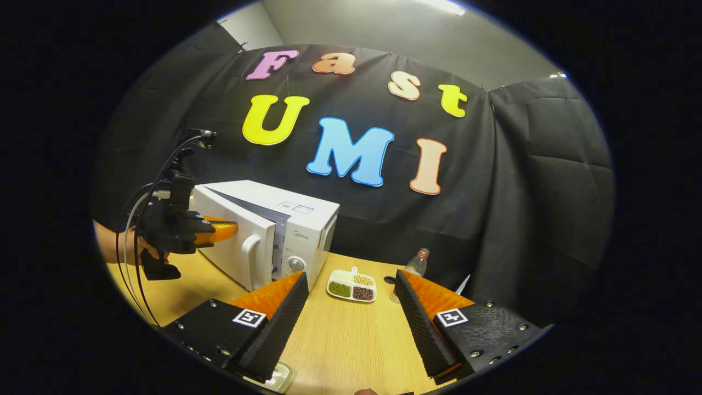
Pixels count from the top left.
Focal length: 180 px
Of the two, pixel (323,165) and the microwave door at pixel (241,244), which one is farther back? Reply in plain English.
Comparing how far pixel (323,165) and the microwave door at pixel (241,244) are from the camera, the farther is pixel (323,165).

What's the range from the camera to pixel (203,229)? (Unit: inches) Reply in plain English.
In camera coordinates, pixel (203,229) has a depth of 8.0 in.

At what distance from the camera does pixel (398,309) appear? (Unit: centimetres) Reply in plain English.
The depth of pixel (398,309) is 40.5 cm.

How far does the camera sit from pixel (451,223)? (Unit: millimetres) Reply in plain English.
Pixel (451,223) lies at roughly 760 mm from the camera.

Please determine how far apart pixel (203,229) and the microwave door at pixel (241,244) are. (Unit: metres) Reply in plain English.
The estimated distance from the microwave door at pixel (241,244) to pixel (203,229) is 0.117 m.

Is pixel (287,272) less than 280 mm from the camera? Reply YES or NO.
NO.

